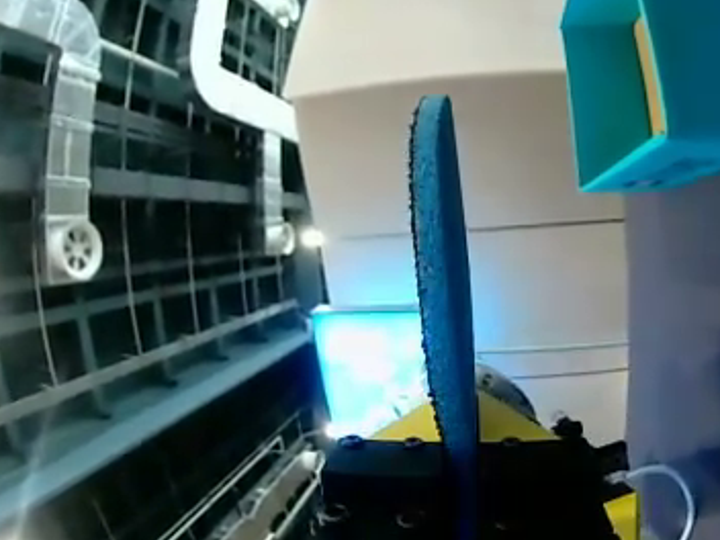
Operator: I need to know which is nearer the camera, the spot at (538, 50) or the spot at (592, 197).
Robot: The spot at (538, 50) is nearer the lens.
Operator: between the spot at (401, 367) and the spot at (275, 183) which is further from camera
Robot: The spot at (275, 183), by depth.
Operator: What depth would a depth sensor at the camera report for the spot at (667, 19)?
Robot: About 23 cm.
Operator: Farther one, the spot at (541, 101) or the spot at (299, 381)?
Robot: The spot at (299, 381) is the farther one.
Operator: Give me the direct distance from the spot at (538, 50) to the spot at (401, 367).
Robot: 140 cm
Operator: Q: distance between the spot at (592, 197) and the spot at (275, 183)?
Robot: I get 537 cm.
